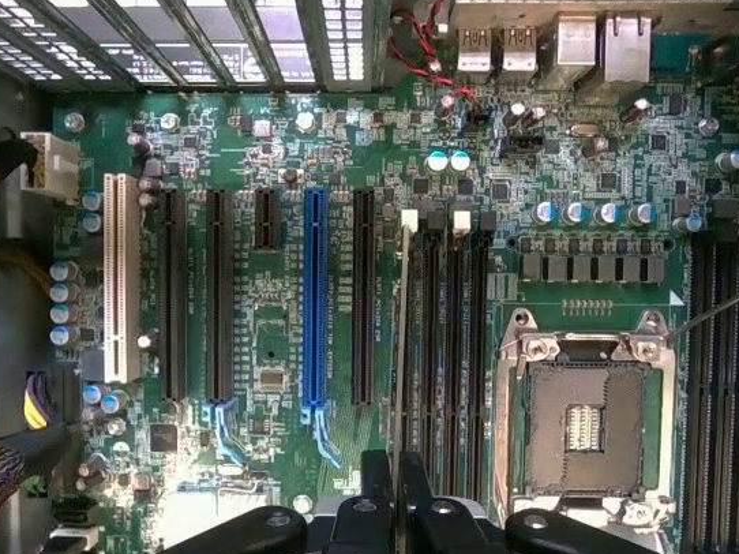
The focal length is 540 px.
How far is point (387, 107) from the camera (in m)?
0.228
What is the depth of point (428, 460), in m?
0.230
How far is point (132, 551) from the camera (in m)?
0.238
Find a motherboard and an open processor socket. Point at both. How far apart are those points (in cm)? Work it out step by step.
Motherboard: pixel (270, 326), depth ≈ 23.3 cm
Open processor socket: pixel (584, 422), depth ≈ 22.9 cm
Offset across the image ≈ 14.1 cm
Depth offset = 23.3 - 22.9 = 0.4 cm
Straight-line distance = sqrt(offset across the image^2 + depth offset^2) = sqrt(14.1^2 + 0.4^2) = 14.1 cm
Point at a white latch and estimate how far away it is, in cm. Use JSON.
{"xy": [408, 223], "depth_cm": 21.2}
